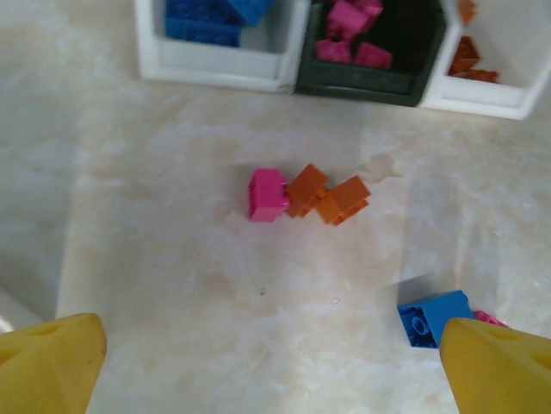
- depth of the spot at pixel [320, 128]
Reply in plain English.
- By my estimate, the spot at pixel [320, 128] is 30.9 cm from the camera.
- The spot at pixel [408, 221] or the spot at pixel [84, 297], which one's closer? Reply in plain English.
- In the comparison between the spot at pixel [84, 297] and the spot at pixel [408, 221], the closer to the camera is the spot at pixel [84, 297].
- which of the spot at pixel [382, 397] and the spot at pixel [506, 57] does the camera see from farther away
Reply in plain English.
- From the camera's viewpoint, the farther of the spot at pixel [382, 397] and the spot at pixel [506, 57] is the spot at pixel [506, 57].
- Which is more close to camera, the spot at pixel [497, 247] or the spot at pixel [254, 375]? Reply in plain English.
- Between the spot at pixel [497, 247] and the spot at pixel [254, 375], the one that comes first in depth is the spot at pixel [254, 375].
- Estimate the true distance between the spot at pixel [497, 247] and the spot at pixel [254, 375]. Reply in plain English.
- The actual distance between the spot at pixel [497, 247] and the spot at pixel [254, 375] is close to 24.6 cm.
